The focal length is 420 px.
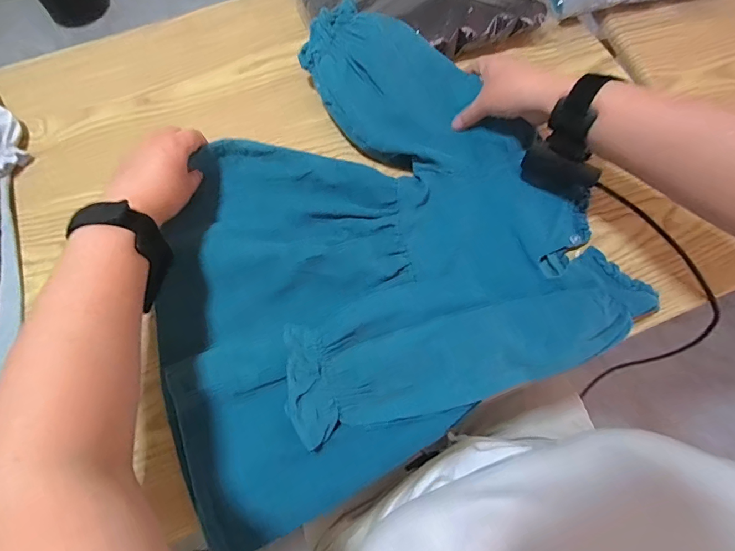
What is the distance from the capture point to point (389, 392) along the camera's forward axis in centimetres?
36.4

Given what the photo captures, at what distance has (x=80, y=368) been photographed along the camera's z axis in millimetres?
239

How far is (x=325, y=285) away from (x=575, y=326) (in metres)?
0.226

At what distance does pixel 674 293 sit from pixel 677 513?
276 millimetres

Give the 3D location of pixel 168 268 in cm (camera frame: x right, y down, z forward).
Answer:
(-19.1, -0.7, 39.6)

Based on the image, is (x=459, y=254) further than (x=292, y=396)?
Yes

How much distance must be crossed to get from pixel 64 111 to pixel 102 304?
38.0 centimetres

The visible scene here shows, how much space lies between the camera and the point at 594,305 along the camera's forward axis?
1.239 feet

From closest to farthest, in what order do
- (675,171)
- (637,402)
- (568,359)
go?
(675,171)
(568,359)
(637,402)

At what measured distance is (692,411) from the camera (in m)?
1.126

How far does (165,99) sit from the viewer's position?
19.86 inches

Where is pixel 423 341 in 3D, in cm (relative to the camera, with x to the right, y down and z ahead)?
(4.8, 5.5, 36.4)

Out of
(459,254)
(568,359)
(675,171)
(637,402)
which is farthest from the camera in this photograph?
(637,402)

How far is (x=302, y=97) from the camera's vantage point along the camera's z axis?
1.633 ft

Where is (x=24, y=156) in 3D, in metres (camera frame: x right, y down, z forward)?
(-0.395, -0.137, 0.463)

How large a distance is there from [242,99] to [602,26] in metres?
0.480

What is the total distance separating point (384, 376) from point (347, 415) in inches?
1.80

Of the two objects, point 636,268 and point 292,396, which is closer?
point 292,396

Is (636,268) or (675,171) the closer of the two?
(675,171)

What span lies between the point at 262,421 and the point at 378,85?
35.6 cm

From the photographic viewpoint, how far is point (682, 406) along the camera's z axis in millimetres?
1138

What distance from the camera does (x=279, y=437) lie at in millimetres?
365

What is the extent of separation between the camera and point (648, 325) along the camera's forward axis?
1.365 feet
